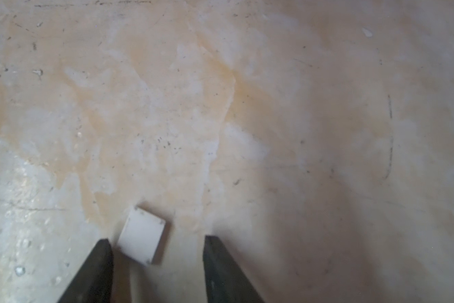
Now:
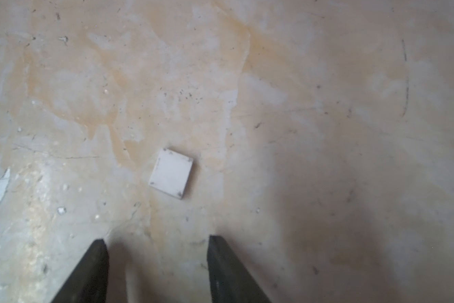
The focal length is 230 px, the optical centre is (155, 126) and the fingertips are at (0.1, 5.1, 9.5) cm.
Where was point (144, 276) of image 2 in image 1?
out of view
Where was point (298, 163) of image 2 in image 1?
[276, 227]
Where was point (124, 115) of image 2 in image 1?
[97, 163]
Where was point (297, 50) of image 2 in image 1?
[282, 100]
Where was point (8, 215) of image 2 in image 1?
out of view
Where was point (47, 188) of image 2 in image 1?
[6, 244]
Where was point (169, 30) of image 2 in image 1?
[151, 70]
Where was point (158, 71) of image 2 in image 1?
[136, 115]
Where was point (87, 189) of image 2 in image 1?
[50, 247]
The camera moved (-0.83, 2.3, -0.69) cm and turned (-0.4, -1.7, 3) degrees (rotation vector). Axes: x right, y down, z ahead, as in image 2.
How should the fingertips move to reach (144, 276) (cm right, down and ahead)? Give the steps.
Same point in image 1: out of view, so can't triangulate
Depth: about 9.8 cm
Right of the camera: about -0.5 cm
Down from the camera: about 5.9 cm
Offset = (right, down, depth) - fingertips = (-0.5, 5.9, 9.8) - (0.1, 5.1, 9.5) = (-0.6, 0.8, 0.3) cm
Between the fingers? yes
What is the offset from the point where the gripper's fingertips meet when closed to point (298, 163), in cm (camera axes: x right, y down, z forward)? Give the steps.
Same point in image 1: (276, 227)
Lens distortion: small
Without the rotation = (276, 227) rotated by (0.4, 1.7, -3) degrees = (290, 220)
Shift in y = 220 - 163 = 57 px
Pixels from centre = 220 - 126 = 94 px
Depth = (focal length * move down - pixels from centre * move ahead) / shift = (230 * 2.3 - 94 * (-0.69)) / 57 = (529 - (-64.86)) / 57 = 593.86 / 57 = 10.4 cm
Right of the camera = (x - centre x) * depth / focal length = (298 - 155) * 10.4 / 230 = 6.5 cm
Down from the camera = (y - centre y) * depth / focal length = (163 - 126) * 10.4 / 230 = 1.7 cm
Offset = (right, down, depth) - fingertips = (6.5, 1.7, 10.4) - (0.1, 5.1, 9.5) = (6.4, -3.4, 0.9) cm
Between the fingers? no
